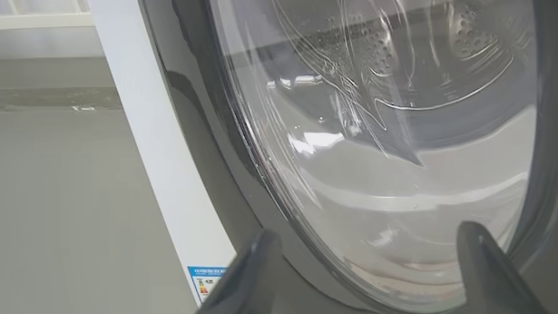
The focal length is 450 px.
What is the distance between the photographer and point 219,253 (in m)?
0.564

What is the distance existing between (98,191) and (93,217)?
0.282 feet

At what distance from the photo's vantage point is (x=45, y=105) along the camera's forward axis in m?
1.323

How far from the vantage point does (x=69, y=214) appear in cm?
94.9

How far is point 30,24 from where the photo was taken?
133.8cm

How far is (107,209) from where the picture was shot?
0.950 m

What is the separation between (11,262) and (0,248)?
0.055 meters

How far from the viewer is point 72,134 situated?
3.972ft

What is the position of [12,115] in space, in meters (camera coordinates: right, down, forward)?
(-0.683, -0.107, 1.335)

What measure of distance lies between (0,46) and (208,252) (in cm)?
116.6

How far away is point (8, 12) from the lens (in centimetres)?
132.6

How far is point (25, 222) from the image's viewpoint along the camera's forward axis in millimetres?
946

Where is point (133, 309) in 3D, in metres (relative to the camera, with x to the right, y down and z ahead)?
(-0.210, 0.227, 0.724)

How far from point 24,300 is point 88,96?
0.654 m

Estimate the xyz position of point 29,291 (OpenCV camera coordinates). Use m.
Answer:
(-0.382, 0.212, 0.792)

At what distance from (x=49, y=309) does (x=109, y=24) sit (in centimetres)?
50.3

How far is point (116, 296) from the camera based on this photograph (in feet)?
2.473
